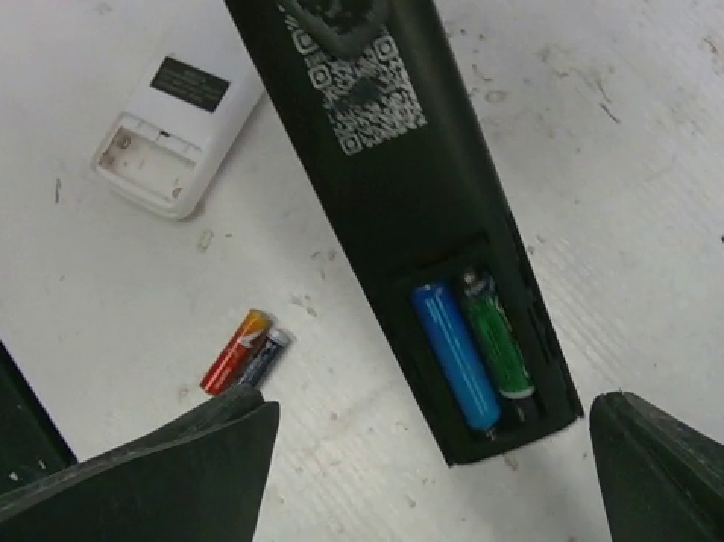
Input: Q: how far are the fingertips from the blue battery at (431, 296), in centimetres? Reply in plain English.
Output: Around 2.4 centimeters, I'd say.
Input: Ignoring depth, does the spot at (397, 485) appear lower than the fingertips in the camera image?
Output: Yes.
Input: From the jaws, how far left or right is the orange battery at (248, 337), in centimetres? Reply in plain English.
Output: 8.4 centimeters left or so.
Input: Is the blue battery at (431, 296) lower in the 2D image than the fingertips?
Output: No.
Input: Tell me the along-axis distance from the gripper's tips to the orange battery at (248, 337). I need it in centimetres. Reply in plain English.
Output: Approx. 10.2 centimeters.
